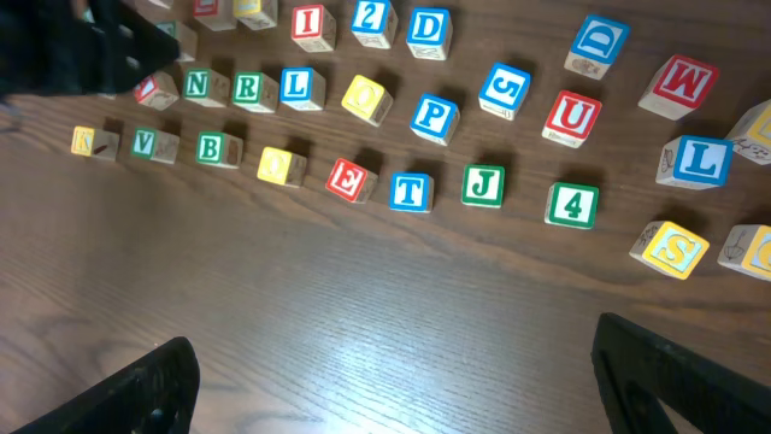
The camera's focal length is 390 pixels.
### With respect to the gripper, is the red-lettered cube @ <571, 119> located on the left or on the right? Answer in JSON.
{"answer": "right"}

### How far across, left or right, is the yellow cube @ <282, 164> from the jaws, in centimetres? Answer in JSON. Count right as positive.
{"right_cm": -9.0}

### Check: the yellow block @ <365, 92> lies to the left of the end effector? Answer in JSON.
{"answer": true}

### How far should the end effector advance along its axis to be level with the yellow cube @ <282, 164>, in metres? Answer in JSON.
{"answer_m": 0.264}

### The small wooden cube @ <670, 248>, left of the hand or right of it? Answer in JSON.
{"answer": "right"}

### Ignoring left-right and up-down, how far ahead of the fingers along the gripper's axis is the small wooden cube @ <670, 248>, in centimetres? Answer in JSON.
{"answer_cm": 15.8}

